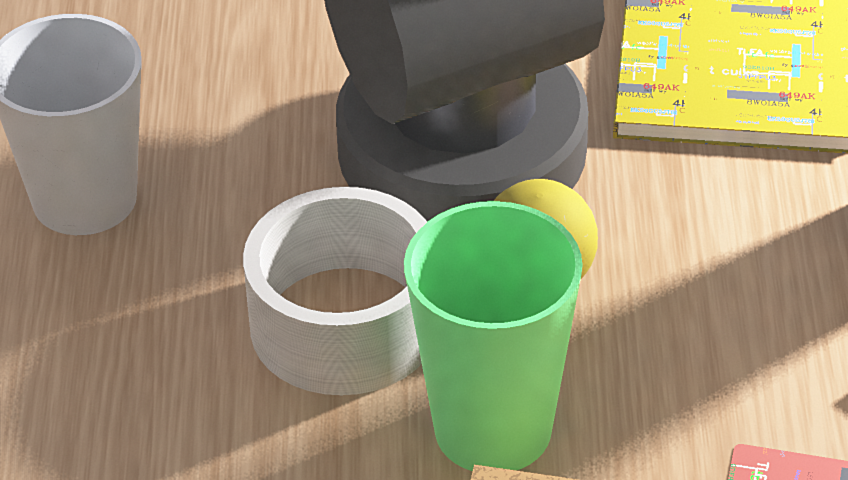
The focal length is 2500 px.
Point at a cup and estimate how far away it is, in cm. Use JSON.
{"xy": [81, 145], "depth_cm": 119.9}
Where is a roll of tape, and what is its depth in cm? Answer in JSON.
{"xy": [321, 246], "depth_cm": 121.8}
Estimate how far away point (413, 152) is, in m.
1.239
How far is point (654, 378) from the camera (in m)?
1.176
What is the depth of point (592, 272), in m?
1.226
